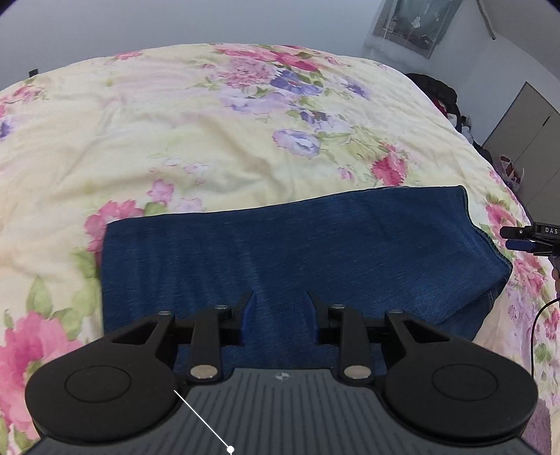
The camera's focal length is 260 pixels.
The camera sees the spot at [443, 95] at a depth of sixty-eight inches.
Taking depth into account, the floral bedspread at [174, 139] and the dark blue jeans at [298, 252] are nine inches apart.
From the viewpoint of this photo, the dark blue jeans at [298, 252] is ten inches away.
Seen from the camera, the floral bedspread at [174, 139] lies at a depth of twelve inches.
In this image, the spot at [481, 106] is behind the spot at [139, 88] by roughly sixty-six inches.
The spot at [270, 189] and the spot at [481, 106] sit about one hundred twenty-seven inches from each other.
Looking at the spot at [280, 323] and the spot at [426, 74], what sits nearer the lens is the spot at [280, 323].
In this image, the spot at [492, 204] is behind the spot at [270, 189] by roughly five inches.
